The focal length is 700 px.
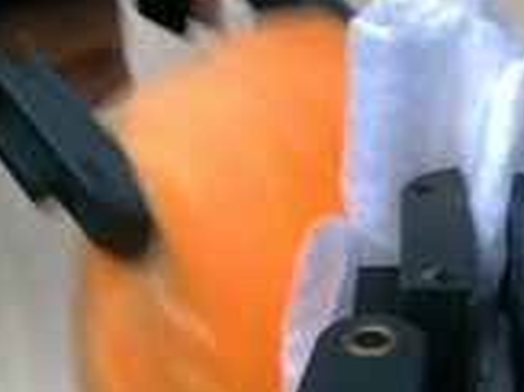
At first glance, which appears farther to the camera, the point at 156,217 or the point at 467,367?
the point at 156,217

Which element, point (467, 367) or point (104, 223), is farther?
point (104, 223)

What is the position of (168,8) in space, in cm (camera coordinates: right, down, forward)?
(-2.5, -5.3, 20.2)

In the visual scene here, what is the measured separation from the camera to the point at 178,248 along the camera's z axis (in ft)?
0.351

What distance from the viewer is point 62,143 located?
10.8 centimetres

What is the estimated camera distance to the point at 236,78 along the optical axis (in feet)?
0.407

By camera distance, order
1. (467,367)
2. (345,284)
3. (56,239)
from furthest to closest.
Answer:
1. (56,239)
2. (345,284)
3. (467,367)

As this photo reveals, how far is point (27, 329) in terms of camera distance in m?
0.299

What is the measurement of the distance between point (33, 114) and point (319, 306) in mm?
55

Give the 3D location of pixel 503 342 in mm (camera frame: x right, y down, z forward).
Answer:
(31, 19, 86)

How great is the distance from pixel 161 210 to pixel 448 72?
1.85 inches

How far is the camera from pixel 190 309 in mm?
105

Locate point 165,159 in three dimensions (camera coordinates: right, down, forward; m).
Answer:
(-0.014, -0.006, 0.113)

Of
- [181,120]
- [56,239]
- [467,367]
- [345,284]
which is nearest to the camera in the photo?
[467,367]

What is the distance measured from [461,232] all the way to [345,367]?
26 mm

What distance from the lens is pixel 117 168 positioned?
0.351 ft

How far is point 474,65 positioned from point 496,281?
0.101 ft

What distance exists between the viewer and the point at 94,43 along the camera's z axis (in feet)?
0.672

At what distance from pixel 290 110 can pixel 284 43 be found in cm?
2.2

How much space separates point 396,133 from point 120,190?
4.0 cm

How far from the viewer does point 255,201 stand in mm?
109

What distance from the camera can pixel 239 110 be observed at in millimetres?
118
